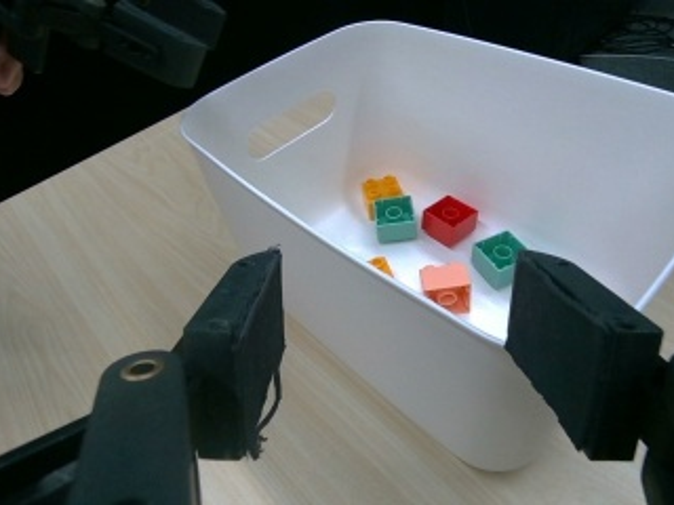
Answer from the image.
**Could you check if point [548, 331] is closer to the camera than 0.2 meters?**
Yes.

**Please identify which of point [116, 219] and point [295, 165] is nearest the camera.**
point [295, 165]

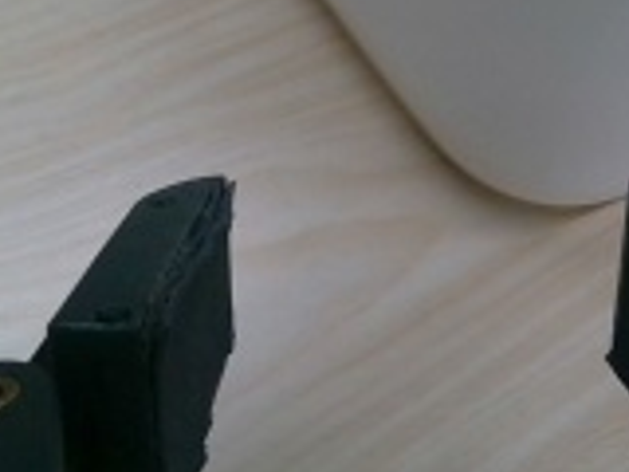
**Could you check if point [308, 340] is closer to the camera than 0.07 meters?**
No.

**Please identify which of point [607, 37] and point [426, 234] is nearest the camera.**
point [607, 37]

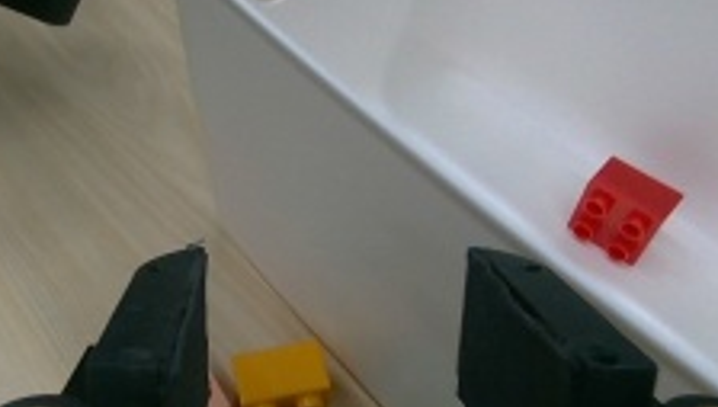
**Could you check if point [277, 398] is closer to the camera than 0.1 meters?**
No.

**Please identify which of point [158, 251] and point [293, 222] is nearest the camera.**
point [293, 222]

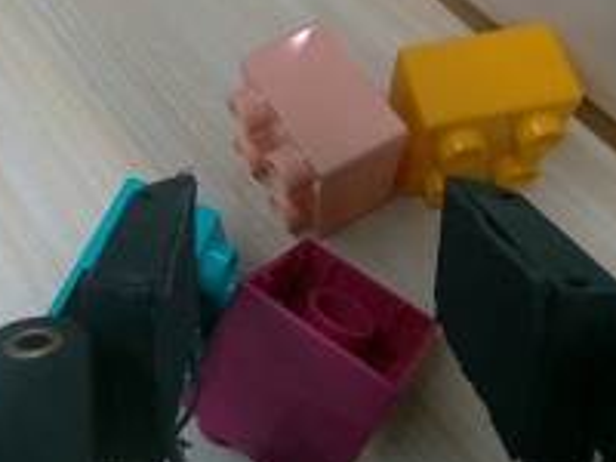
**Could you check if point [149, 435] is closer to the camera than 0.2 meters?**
Yes.

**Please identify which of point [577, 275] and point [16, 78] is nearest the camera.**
point [577, 275]

